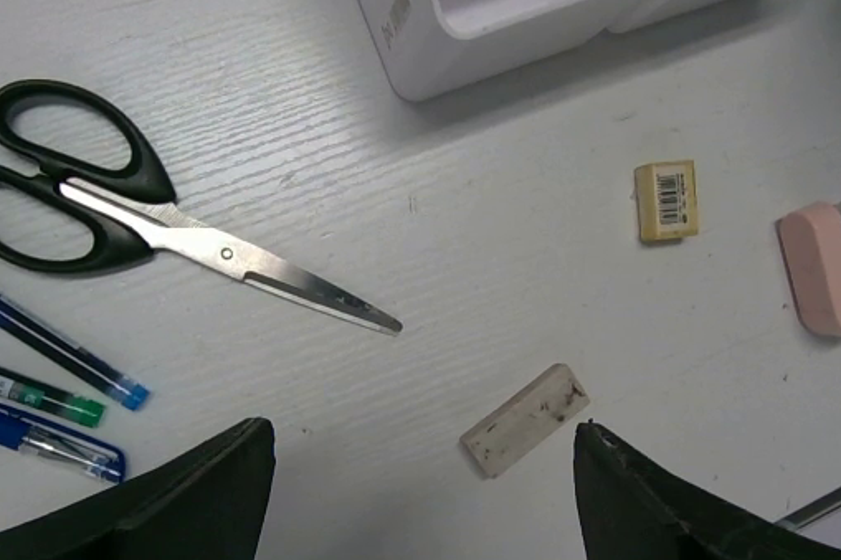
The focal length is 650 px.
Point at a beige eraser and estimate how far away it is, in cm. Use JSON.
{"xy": [666, 192], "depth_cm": 27.4}
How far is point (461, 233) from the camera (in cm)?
26.6
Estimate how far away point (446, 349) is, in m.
0.27
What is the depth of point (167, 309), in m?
0.24
